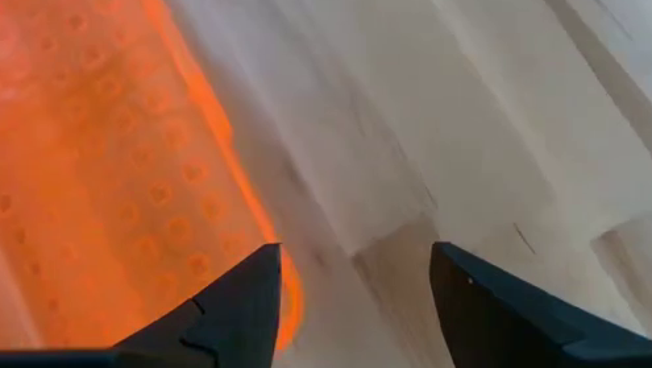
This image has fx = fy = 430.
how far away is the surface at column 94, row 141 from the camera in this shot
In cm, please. 18.8 centimeters.
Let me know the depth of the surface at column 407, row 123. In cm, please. 18.8 centimeters.
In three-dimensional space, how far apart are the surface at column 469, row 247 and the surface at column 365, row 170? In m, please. 0.055 meters.
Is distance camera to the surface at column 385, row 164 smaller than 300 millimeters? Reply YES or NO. YES.
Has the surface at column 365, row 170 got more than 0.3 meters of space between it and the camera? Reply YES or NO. NO.
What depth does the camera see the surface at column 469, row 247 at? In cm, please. 18.2 centimeters.
